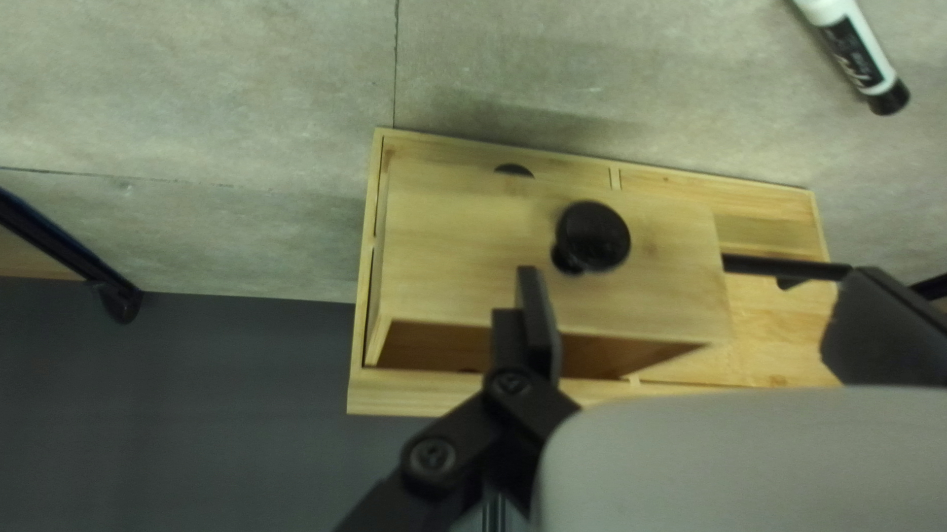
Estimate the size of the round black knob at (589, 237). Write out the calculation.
Actual span: about 3.1 cm
Edge pixels: (556, 237), (630, 237)
Apparent span = 630 - 556 = 74 px
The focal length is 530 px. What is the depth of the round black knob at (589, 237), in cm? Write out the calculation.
Depth = focal length * actual span / apparent span = 530 * 3.1 / 74 = 22.2 cm
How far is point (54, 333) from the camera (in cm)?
66.3
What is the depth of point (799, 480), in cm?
6.7
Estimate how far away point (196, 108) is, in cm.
32.5
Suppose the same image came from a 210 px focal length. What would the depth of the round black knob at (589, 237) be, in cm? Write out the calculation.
Depth = focal length * actual span / apparent span = 210 * 3.1 / 74 = 8.8 cm
